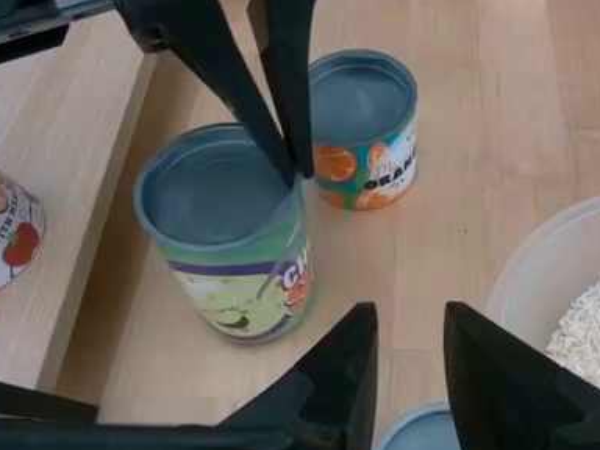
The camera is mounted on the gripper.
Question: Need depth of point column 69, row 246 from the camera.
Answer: 25.4 centimetres

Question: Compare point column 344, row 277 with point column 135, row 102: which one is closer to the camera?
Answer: point column 344, row 277

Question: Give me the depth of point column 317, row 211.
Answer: 28.9 centimetres

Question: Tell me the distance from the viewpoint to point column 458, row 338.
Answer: 8.7 centimetres

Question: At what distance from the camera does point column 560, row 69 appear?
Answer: 30.7 centimetres

